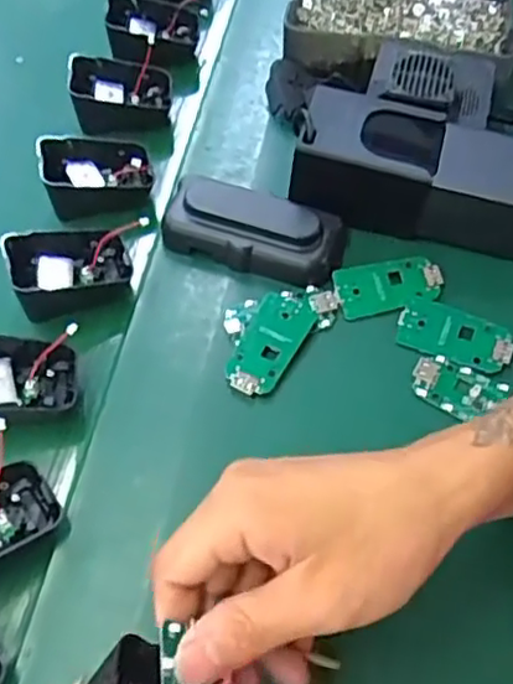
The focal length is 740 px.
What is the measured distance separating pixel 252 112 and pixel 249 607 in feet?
1.184

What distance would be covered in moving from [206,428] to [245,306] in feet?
0.257

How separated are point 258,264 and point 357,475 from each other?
18.7cm

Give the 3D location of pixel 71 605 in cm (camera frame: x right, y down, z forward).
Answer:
(-8.7, 12.3, 34.9)

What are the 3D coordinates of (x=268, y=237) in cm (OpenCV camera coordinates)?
(0.7, -6.1, 43.2)

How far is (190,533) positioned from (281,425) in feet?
0.432

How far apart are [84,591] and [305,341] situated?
0.567 feet

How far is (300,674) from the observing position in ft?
0.964

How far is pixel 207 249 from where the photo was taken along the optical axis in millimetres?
443

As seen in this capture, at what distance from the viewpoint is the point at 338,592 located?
263mm

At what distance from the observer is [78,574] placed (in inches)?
14.02

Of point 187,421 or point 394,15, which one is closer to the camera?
point 187,421

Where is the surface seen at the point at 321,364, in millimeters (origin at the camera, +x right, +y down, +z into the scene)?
(36, 13, 411)

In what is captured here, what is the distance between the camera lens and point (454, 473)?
28.4cm

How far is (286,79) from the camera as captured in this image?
514 mm

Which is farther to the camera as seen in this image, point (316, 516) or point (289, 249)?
point (289, 249)

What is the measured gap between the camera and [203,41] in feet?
1.992

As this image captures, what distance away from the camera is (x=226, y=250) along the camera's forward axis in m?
0.440

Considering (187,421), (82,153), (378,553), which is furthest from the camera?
(82,153)

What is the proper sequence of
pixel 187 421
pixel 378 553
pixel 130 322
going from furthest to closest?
1. pixel 130 322
2. pixel 187 421
3. pixel 378 553

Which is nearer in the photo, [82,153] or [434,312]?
[434,312]

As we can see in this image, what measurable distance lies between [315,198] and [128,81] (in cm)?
16.2

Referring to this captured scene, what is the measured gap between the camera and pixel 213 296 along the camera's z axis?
1.428 feet
